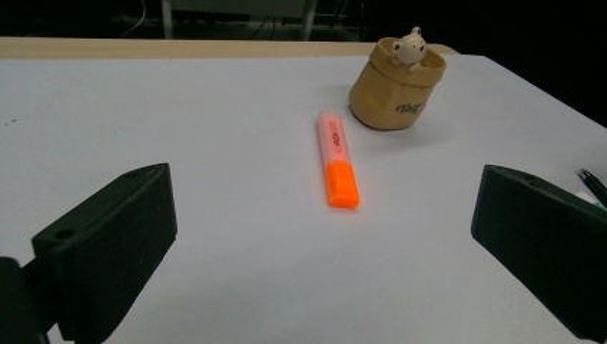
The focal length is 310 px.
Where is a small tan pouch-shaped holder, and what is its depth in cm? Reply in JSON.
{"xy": [397, 89], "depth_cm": 31.0}
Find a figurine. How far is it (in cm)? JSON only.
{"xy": [410, 48], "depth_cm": 27.8}
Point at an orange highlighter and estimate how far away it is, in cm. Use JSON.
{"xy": [337, 168], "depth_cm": 26.4}
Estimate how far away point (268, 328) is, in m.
0.175
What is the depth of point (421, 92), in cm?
32.0
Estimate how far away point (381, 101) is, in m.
0.322
